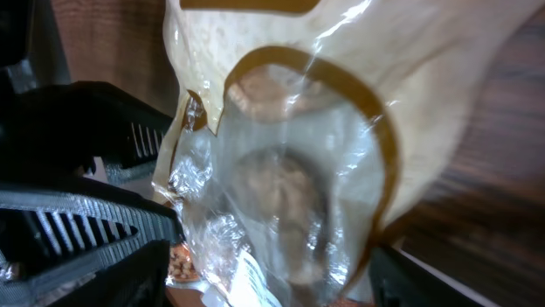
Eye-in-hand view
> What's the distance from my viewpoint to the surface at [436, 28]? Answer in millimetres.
73 millimetres.
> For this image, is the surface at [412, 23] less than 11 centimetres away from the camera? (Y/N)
Y.
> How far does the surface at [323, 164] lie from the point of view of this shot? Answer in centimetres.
9.5 centimetres.
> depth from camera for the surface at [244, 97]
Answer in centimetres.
10.7 centimetres.
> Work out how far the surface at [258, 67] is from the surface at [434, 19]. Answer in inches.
2.2 inches.
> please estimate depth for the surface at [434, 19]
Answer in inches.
2.8 inches.
